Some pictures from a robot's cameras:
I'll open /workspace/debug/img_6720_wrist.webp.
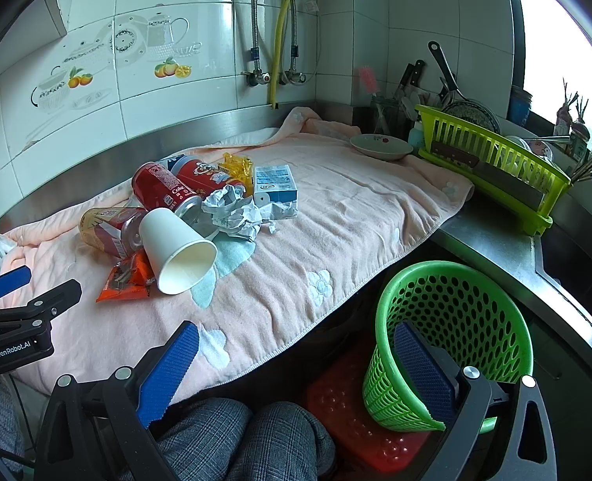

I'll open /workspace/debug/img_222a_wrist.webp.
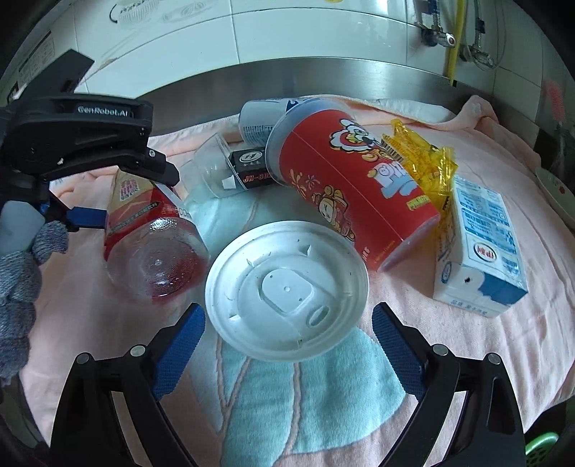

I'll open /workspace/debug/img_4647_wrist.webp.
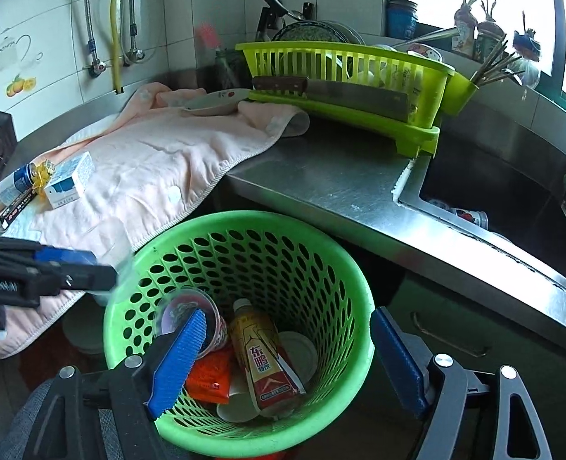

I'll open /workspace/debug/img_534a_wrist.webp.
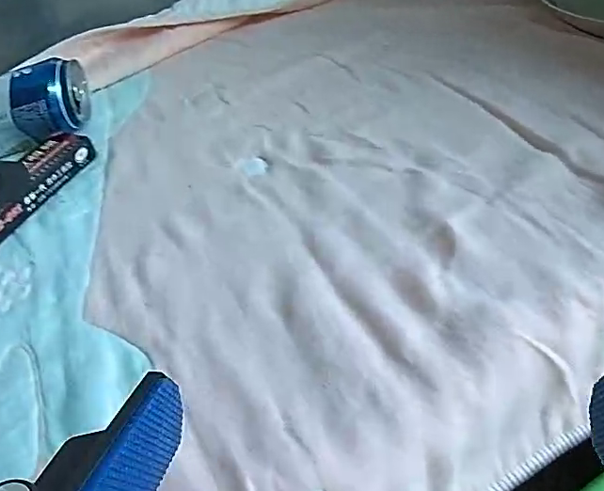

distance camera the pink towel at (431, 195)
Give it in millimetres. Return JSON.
{"estimate_mm": 313}
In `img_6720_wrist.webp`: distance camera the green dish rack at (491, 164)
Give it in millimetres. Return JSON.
{"estimate_mm": 379}
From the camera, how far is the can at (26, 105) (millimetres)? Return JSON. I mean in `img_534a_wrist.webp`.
{"estimate_mm": 404}
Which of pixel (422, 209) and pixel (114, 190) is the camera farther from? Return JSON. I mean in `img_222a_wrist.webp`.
{"estimate": "pixel (114, 190)"}
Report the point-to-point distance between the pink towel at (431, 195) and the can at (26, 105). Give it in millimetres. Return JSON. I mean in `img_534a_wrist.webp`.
{"estimate_mm": 310}
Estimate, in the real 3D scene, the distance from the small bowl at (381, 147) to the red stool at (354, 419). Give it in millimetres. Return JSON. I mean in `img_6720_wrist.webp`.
{"estimate_mm": 695}
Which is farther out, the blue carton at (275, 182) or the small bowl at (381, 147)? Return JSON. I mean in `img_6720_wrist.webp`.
{"estimate": "small bowl"}
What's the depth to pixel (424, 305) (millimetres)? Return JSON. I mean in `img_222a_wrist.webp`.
{"estimate_mm": 121}
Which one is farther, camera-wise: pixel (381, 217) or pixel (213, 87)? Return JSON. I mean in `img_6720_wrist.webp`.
{"estimate": "pixel (213, 87)"}
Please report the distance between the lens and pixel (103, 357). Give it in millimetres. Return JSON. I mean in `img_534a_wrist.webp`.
{"estimate_mm": 269}
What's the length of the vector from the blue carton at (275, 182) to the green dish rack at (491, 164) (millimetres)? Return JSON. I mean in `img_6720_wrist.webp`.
{"estimate_mm": 464}
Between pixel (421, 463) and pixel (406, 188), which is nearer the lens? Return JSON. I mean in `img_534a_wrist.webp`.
{"estimate": "pixel (421, 463)"}
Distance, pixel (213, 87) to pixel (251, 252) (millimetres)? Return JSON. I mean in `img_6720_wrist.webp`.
{"estimate_mm": 530}
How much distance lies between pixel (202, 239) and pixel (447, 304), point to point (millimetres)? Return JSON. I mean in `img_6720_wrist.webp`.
{"estimate_mm": 412}
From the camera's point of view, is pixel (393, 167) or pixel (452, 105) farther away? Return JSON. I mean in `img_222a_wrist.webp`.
{"estimate": "pixel (452, 105)"}
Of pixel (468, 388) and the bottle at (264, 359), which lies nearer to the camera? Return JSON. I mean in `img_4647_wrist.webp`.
{"estimate": "pixel (468, 388)"}
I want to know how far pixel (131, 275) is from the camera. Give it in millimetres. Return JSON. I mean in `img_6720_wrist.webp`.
{"estimate_mm": 212}
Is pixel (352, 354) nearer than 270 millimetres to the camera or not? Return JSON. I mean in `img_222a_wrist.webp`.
{"estimate": true}
